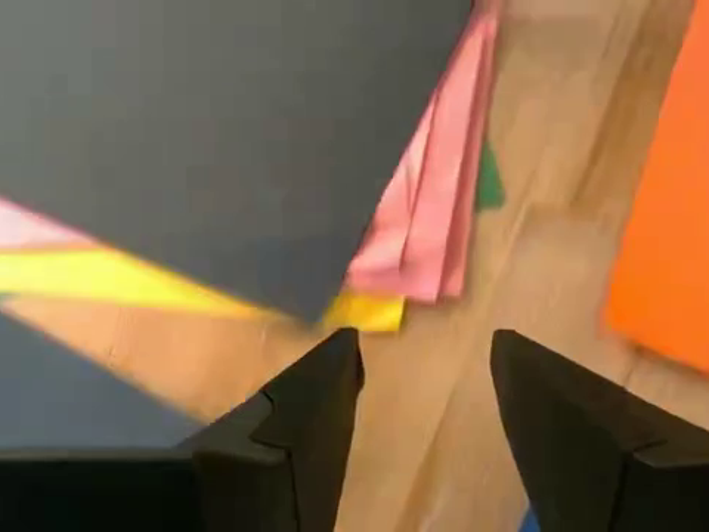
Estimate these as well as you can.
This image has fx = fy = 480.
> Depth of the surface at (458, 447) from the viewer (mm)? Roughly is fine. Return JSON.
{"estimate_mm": 148}
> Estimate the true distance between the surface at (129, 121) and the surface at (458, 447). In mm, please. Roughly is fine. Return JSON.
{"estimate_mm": 191}
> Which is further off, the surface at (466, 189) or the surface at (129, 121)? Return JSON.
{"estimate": "surface at (129, 121)"}
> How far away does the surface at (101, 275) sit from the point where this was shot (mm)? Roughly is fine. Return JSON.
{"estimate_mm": 189}
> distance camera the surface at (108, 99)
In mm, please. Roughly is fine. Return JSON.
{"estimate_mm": 223}
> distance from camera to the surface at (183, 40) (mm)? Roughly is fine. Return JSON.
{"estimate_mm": 232}
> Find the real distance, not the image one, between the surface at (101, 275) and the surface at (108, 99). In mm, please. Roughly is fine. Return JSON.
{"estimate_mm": 88}
